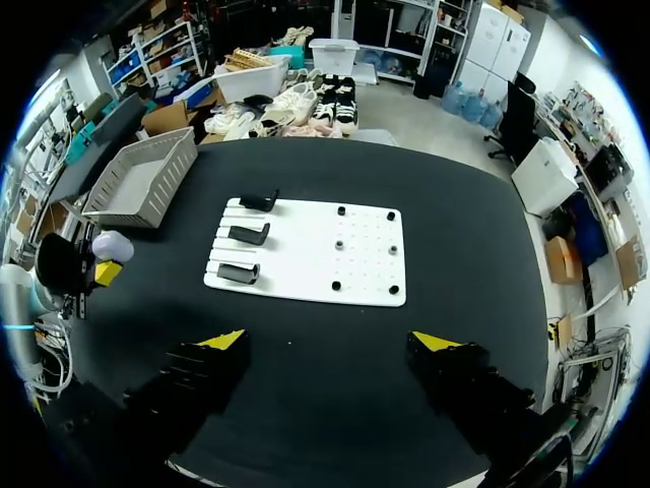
- the whole board at column 306, row 255 camera depth: 306 mm
- more remote of the spot at pixel column 251, row 131 and the spot at pixel column 346, row 257: the spot at pixel column 251, row 131
- direct distance the whole board at column 306, row 255–the basket at column 164, row 194: 329 mm
